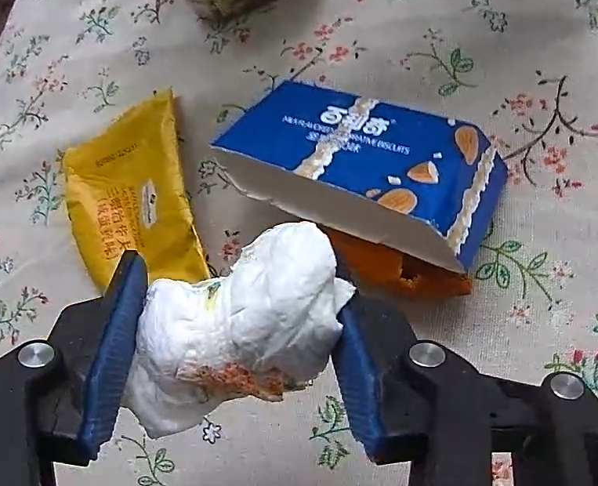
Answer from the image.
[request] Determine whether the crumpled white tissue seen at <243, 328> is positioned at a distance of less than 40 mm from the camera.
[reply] no
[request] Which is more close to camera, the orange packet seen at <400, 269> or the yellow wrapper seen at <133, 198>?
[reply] The orange packet is closer.
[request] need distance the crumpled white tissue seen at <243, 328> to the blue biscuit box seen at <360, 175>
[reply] Looks like 83 mm.
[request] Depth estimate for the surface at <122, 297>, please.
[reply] 97 mm or so.
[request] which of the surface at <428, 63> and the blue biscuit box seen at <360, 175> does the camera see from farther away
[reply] The surface at <428, 63> is more distant.
